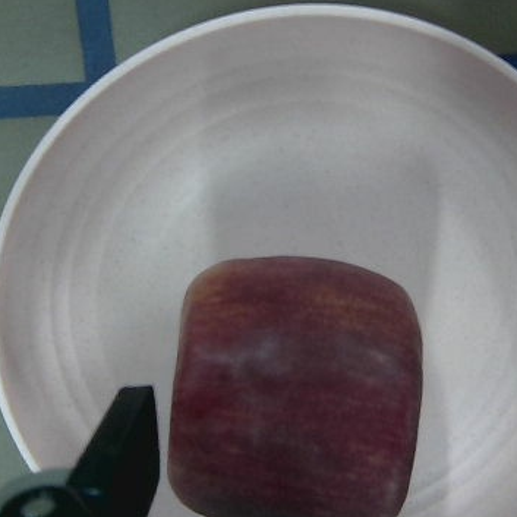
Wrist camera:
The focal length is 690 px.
In the wrist image, what vertical offset does the plate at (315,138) have from the end effector's pointing axis (cm)?
=> Up 5.7cm.
What is the separation between the fingertips and the apple (cm)?
=> About 1.6cm.
From this vantage point, how far off is the plate (cm)?
=> About 21.3cm.
Determine the left-right offset of the plate from the fingertips. (Unit: cm)
=> Left 1.2cm.
